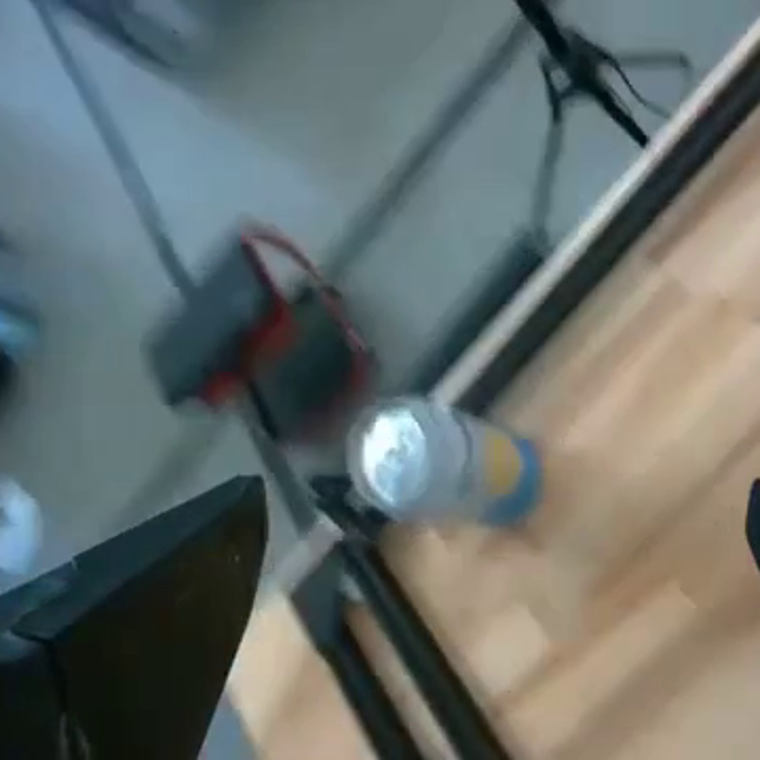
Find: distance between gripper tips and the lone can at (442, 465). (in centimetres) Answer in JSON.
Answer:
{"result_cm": 24.3}
